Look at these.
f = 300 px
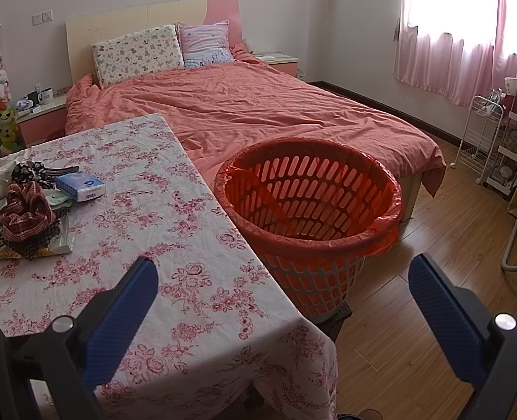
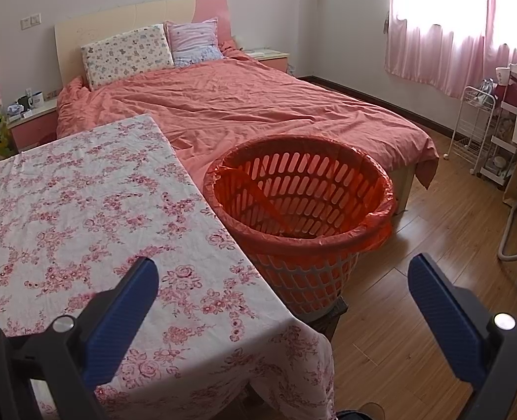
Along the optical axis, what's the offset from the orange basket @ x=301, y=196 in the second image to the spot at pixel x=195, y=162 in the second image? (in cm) 34cm.
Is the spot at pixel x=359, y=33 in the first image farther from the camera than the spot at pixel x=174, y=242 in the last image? Yes.
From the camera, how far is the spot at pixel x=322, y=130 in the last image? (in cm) 111cm.
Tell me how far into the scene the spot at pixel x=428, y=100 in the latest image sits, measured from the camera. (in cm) 220cm.
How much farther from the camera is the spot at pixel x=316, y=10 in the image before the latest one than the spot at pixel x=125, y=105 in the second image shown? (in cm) 121cm.
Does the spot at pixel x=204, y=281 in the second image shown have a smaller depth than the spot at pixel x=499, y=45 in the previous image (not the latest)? Yes.
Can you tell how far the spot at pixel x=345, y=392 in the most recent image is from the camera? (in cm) 81cm.
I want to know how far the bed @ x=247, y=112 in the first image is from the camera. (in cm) 138cm.
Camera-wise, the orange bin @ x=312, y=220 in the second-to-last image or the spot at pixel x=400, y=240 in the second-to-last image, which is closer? The orange bin @ x=312, y=220 in the second-to-last image.
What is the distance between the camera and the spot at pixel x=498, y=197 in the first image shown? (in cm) 156cm.
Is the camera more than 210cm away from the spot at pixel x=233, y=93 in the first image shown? No.
